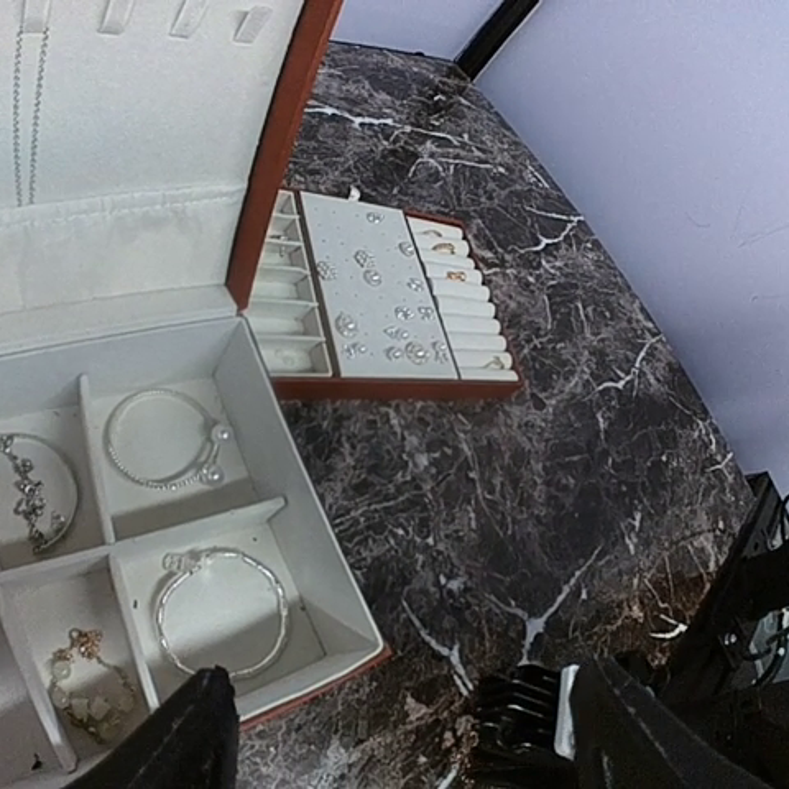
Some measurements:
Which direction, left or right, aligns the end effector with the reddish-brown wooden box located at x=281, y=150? left
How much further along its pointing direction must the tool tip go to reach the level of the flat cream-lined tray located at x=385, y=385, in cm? 25.6 centimetres
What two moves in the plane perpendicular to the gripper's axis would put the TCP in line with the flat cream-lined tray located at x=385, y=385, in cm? left: 0.9 centimetres, down: 4.7 centimetres
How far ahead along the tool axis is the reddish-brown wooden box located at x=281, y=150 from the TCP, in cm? 17.6 centimetres
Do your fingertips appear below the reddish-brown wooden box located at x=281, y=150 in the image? yes
